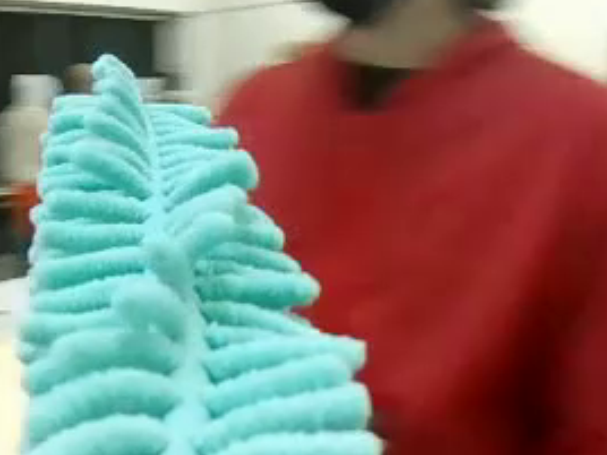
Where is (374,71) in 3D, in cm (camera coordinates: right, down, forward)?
(6.4, -13.5, 70.3)

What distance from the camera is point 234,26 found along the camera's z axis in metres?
6.70

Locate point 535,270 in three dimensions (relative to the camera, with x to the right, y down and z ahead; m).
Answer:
(0.180, 0.033, 0.614)

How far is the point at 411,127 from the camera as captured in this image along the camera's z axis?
66.8cm

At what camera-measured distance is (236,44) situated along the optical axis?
675.6 centimetres

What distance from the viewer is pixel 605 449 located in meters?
0.63

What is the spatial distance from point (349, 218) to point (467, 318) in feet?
0.44

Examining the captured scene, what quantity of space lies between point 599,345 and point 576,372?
0.03 metres

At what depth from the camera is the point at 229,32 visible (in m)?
6.76

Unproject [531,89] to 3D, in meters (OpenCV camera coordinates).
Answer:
(0.187, -0.110, 0.641)

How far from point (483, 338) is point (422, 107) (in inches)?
7.60

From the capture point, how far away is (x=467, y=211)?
0.64 m

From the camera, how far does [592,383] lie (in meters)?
0.63

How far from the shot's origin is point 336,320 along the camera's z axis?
68.0 centimetres

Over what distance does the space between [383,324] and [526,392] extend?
0.14 m

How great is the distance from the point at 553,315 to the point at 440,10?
0.891ft

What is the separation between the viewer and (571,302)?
0.63 m
